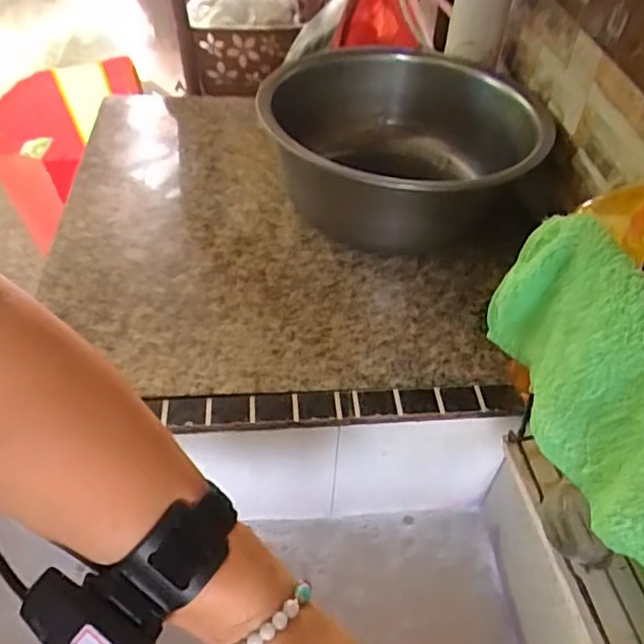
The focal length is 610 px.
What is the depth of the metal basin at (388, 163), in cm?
75.8
